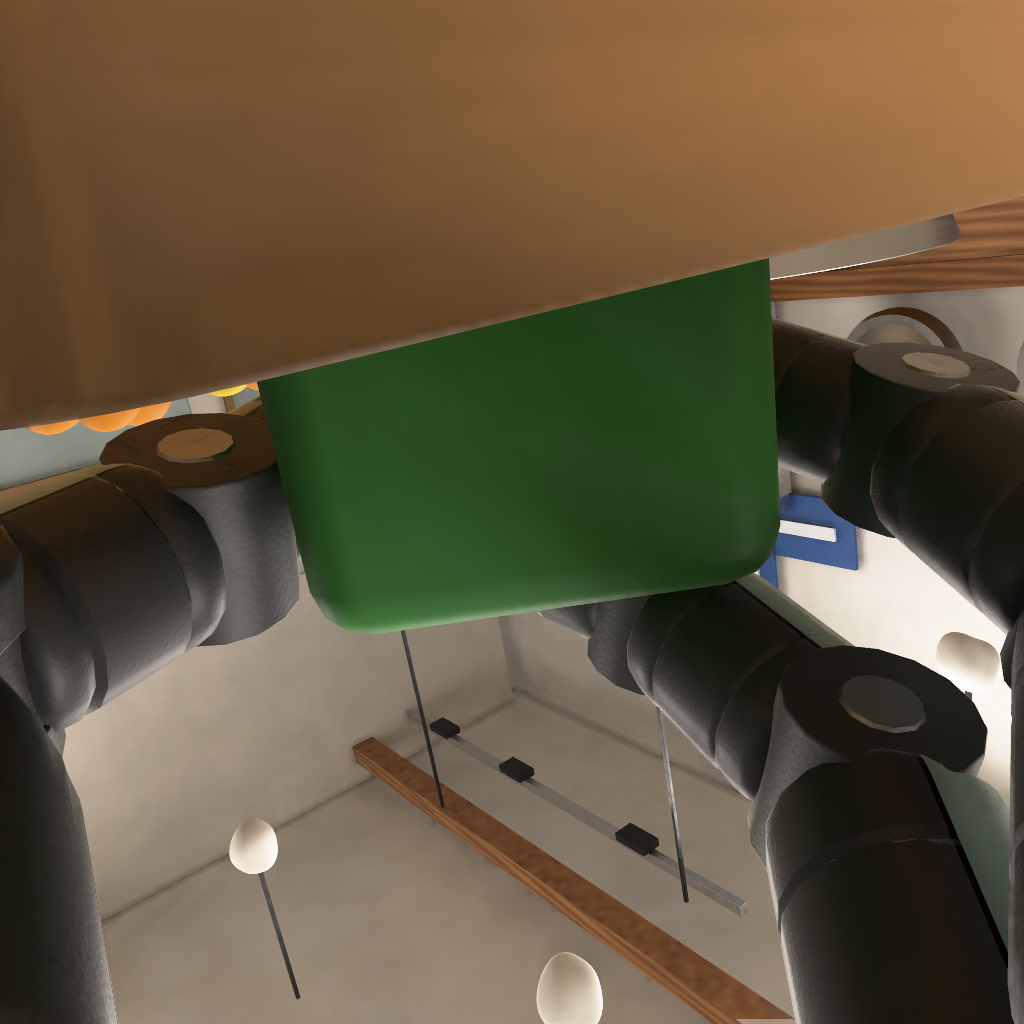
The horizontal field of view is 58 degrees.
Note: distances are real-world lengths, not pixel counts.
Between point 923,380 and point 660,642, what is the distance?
0.048 metres

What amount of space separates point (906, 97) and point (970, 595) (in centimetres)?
6.4

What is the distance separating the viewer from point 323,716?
5.400 meters

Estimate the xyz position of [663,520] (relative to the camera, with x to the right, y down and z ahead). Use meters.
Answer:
(0.018, 0.001, 0.106)

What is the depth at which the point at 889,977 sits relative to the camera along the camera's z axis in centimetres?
7.8

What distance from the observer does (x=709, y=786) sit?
16.311 ft

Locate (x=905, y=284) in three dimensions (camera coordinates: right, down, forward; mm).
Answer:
(1376, -795, 3210)

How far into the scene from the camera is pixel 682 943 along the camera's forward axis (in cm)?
395.0

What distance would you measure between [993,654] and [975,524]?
3.094m

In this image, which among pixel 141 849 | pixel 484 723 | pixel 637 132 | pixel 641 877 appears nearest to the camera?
pixel 637 132

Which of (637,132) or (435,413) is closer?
(637,132)

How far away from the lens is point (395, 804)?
5325 mm

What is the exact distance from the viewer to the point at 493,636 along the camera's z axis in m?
6.092

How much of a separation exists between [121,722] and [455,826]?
1790mm

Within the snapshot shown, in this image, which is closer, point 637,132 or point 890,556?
point 637,132

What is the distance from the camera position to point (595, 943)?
13.244 feet

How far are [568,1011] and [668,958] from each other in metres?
1.415

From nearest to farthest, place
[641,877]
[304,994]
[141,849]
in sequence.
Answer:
[304,994], [641,877], [141,849]

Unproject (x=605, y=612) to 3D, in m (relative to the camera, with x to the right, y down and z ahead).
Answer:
(0.014, 0.015, 0.139)

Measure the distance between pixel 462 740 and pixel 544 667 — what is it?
0.930 meters

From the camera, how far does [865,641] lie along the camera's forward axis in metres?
3.910

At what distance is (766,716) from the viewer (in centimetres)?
11.1

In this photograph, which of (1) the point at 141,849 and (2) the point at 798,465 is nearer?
(2) the point at 798,465
